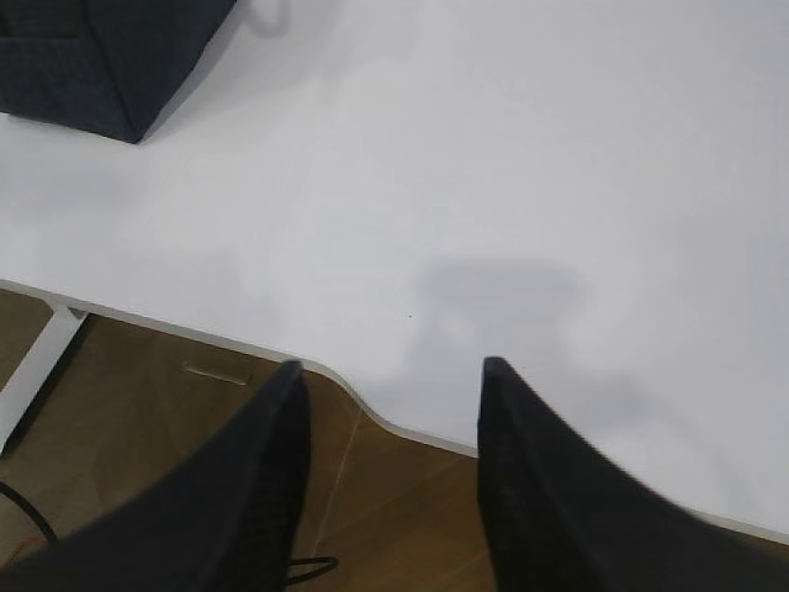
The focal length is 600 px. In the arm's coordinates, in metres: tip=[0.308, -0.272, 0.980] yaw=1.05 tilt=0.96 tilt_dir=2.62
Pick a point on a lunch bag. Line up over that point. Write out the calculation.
Lunch bag: pixel (100, 63)
Where the gripper would land: (379, 541)
Offset right in the image ≈ -0.180 m
Offset up in the image ≈ 0.277 m
Image right, in the arm's axes = (cos(yaw), sin(yaw)) = (cos(1.05), sin(1.05)) = (0.498, 0.867)
Image up, in the arm's axes = (-sin(yaw), cos(yaw)) = (-0.867, 0.498)
Move = offset right × image right + offset up × image up = -0.180 × (0.498, 0.867) + 0.277 × (-0.867, 0.498) = (-0.330, -0.018) m
Goal = tip + move = (0.308, -0.272) + (-0.330, -0.018) = (-0.022, -0.290) m
Length of the move = √((-0.330)² + (-0.018)²) = 0.330 m
Already lined up (within 0.02 m)? 0.330 ≥ 0.02, so no
